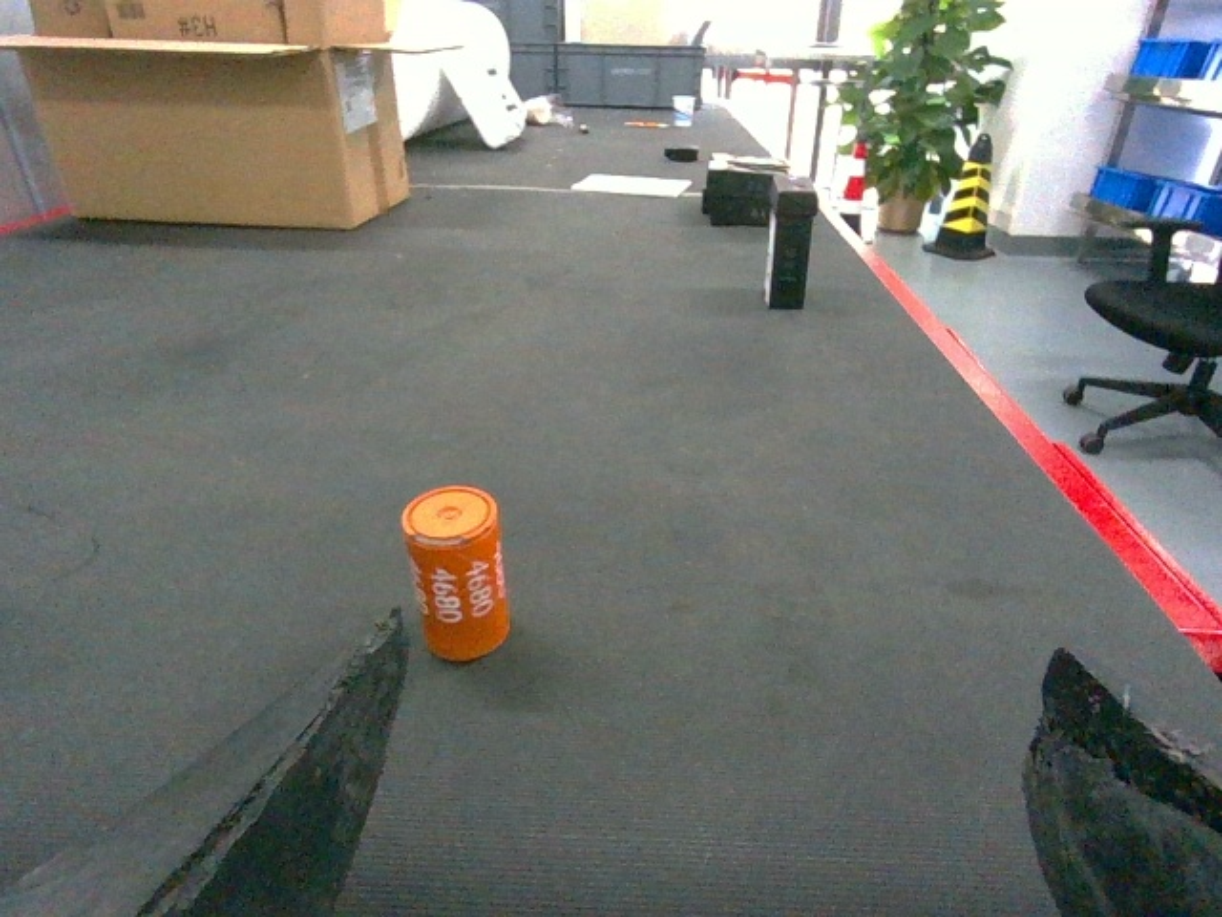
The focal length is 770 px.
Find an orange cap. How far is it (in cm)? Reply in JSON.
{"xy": [455, 570], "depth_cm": 36.5}
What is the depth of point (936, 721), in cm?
37.2
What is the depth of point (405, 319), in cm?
84.1
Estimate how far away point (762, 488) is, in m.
0.554
